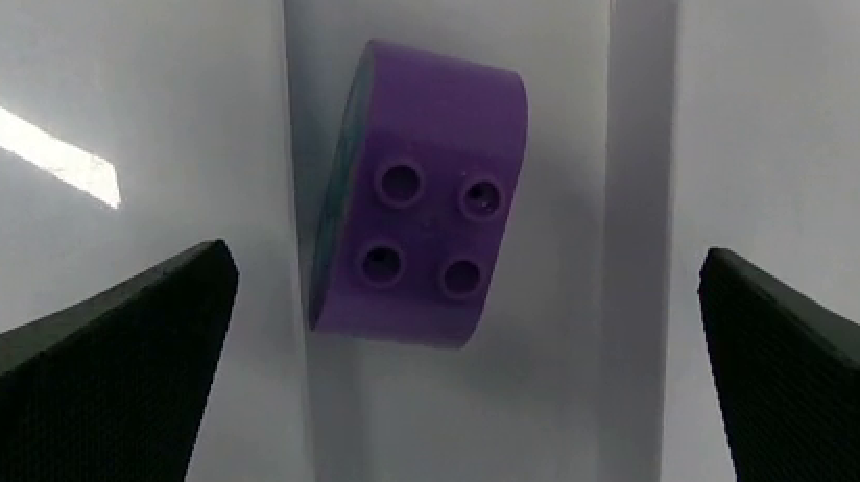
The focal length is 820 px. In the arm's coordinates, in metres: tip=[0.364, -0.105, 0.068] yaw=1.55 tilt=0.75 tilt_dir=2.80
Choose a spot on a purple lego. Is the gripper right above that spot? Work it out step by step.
Purple lego: at (420, 197)
Spot straight below the gripper: (449, 244)
Gap right in the image: about -0.006 m
Gap up in the image: about 0.011 m
Image right, in the arm's axes = (cos(yaw), sin(yaw)) = (cos(1.55), sin(1.55)) = (0.021, 1.000)
Image up, in the arm's axes = (-sin(yaw), cos(yaw)) = (-1.000, 0.021)
Move = gap right * image right + gap up * image up = -0.006 * (0.021, 1.000) + 0.011 * (-1.000, 0.021) = (-0.011, -0.006) m
New position = tip + move = (0.364, -0.105) + (-0.011, -0.006) = (0.353, -0.111) m
Length of the move = sqrt((-0.011)^2 + (-0.006)^2) = 0.013 m
Lined up (within 0.02 m)? 0.013 < 0.02, so yes
